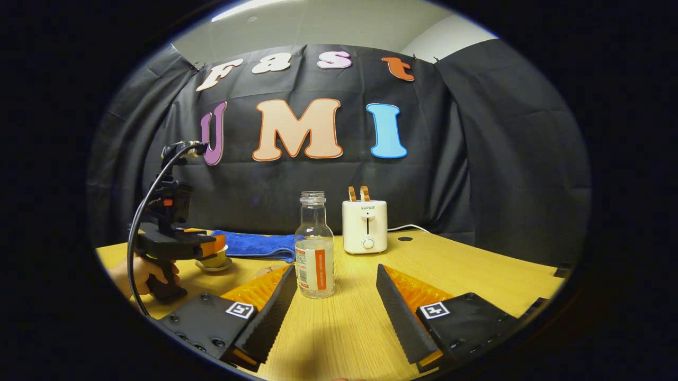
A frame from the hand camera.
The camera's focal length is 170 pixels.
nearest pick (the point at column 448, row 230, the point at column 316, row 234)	the point at column 316, row 234
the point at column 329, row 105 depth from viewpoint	68.8cm
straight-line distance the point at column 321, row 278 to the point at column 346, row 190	50.9cm
